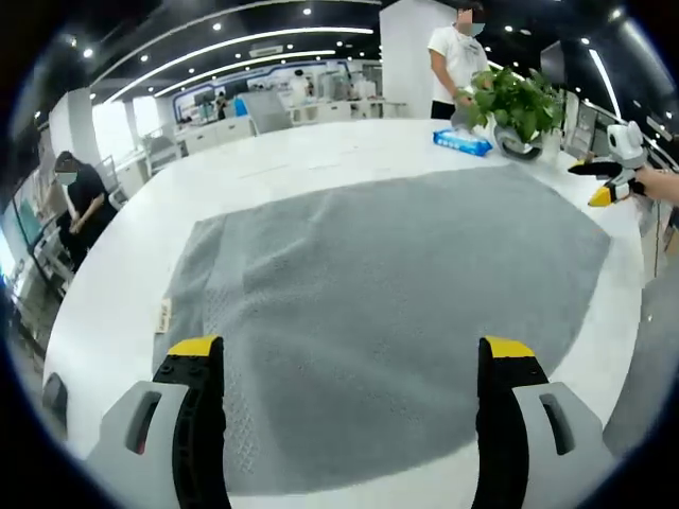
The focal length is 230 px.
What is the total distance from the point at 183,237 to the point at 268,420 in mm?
287

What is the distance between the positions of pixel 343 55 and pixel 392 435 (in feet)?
20.91

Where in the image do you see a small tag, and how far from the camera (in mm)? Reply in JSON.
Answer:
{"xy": [163, 315], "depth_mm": 167}

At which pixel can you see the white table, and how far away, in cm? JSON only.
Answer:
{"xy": [276, 159], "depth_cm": 51.0}

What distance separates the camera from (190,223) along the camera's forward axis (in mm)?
303

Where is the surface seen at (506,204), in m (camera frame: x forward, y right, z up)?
(0.310, 0.271, 0.075)

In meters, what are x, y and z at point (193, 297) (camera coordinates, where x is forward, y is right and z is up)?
(0.188, -0.158, -0.051)

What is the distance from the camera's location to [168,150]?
174.9 centimetres

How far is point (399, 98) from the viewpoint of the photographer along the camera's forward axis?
3103 millimetres

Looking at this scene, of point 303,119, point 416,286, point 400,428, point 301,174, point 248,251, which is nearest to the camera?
point 400,428

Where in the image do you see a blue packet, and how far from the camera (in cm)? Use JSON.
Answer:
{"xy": [464, 141], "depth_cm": 52.4}

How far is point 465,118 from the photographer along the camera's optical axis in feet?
1.85

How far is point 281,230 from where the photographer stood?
269 millimetres

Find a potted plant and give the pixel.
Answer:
(517, 105)

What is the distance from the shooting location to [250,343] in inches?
6.06

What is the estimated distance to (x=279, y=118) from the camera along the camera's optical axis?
148.6 cm

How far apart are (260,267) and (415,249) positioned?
163 mm

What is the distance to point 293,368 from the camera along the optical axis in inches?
5.50

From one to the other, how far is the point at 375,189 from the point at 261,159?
1.154 feet

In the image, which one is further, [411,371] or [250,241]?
[250,241]

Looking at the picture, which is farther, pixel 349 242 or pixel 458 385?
pixel 349 242
